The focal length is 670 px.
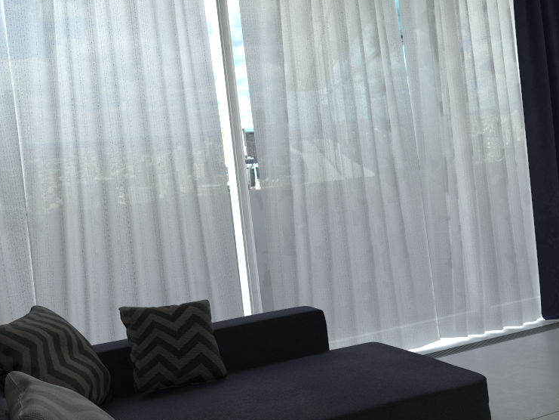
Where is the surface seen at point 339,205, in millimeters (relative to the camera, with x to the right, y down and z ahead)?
(358, -31, 4054)

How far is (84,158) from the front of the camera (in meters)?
3.51

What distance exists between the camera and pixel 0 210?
3.29 meters

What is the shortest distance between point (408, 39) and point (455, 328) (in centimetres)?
188

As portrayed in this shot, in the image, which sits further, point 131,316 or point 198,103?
point 198,103

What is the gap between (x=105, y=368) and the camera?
2713 millimetres

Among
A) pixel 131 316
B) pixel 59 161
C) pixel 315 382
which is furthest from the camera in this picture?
pixel 59 161

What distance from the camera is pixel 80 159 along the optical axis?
3455mm

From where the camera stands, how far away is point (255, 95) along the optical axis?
151 inches

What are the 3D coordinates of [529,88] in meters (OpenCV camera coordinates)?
(1.74, -0.84, 4.70)

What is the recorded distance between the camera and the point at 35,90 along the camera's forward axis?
11.1ft

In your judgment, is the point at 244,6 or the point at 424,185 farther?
the point at 424,185

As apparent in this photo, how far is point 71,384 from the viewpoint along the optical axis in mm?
2390

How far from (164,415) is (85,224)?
4.46 feet

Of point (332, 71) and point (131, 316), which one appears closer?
point (131, 316)

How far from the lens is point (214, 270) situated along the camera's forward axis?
3789 millimetres

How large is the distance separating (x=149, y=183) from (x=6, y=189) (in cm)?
73

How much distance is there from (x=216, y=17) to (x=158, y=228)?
4.30 feet

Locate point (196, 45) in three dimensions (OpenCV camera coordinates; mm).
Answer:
(-474, -939, 3751)

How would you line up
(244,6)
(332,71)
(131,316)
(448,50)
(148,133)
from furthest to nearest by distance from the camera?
(448,50) > (332,71) > (244,6) > (148,133) > (131,316)

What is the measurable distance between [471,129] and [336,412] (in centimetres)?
261

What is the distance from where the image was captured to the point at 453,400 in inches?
102

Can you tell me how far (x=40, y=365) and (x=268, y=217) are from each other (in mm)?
1770
